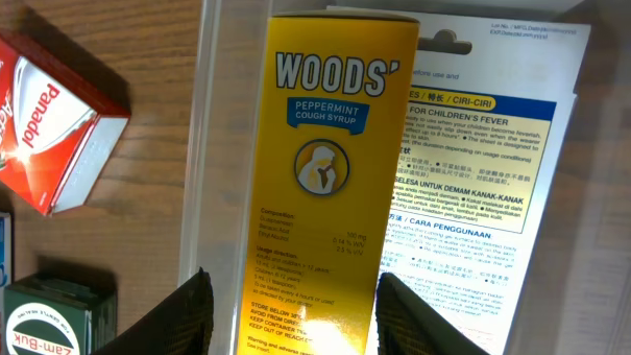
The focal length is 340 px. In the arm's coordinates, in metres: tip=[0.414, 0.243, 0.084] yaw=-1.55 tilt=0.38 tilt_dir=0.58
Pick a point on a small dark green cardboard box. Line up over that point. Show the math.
Small dark green cardboard box: at (59, 313)
Where the gripper would land: (296, 294)
Gap right in the picture ~ -0.158 m
Gap up in the picture ~ -0.060 m
Picture right, in the arm's axes = (cos(yaw), sin(yaw)) = (cos(-1.55), sin(-1.55)) = (0.021, -1.000)
Picture up, in the arm's axes = (-sin(yaw), cos(yaw)) = (1.000, 0.021)
Move = gap right * picture right + gap up * picture up = -0.158 * (0.021, -1.000) + (-0.060) * (1.000, 0.021) = (-0.063, 0.157) m
Target = tip + move = (0.414, 0.243) + (-0.063, 0.157) = (0.351, 0.400) m
Distance to move = sqrt((-0.063)**2 + 0.157**2) = 0.169 m
Lined up before moving (within 0.02 m)? 0.169 >= 0.02, so no
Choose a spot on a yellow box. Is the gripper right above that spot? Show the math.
Yellow box: at (340, 55)
Where the gripper would land: (296, 294)
Gap right in the picture ~ 0.011 m
Gap up in the picture ~ 0.067 m
Picture right, in the arm's axes = (cos(yaw), sin(yaw)) = (cos(-1.55), sin(-1.55)) = (0.021, -1.000)
Picture up, in the arm's axes = (-sin(yaw), cos(yaw)) = (1.000, 0.021)
Move = gap right * picture right + gap up * picture up = 0.011 * (0.021, -1.000) + 0.067 * (1.000, 0.021) = (0.067, -0.010) m
Target = tip + move = (0.414, 0.243) + (0.067, -0.010) = (0.481, 0.233) m
Distance to move = sqrt(0.067**2 + (-0.010)**2) = 0.068 m
Lined up (within 0.02 m)? 0.068 >= 0.02, so no
